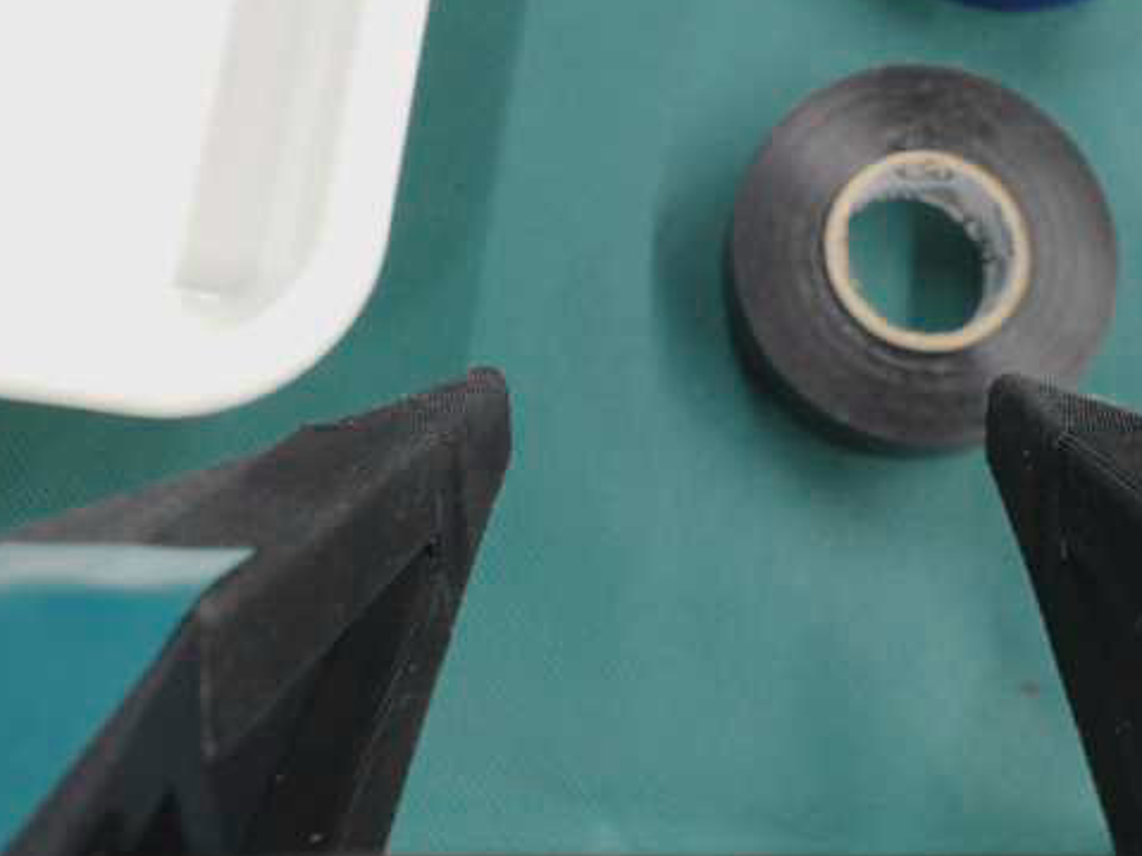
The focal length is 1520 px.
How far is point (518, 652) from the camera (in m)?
0.262
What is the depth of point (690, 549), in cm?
27.0
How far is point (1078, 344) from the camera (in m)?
0.270
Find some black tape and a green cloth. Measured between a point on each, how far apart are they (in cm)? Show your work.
Black tape: pixel (959, 139), depth: about 27.6 cm
Green cloth: pixel (747, 635), depth: about 26.8 cm
Difference in the image plane: about 9.7 cm
Depth difference = 27.6 - 26.8 = 0.8 cm
Straight-line distance = sqrt(difference in the image plane^2 + depth difference^2) = sqrt(9.7^2 + 0.8^2) = 9.7 cm
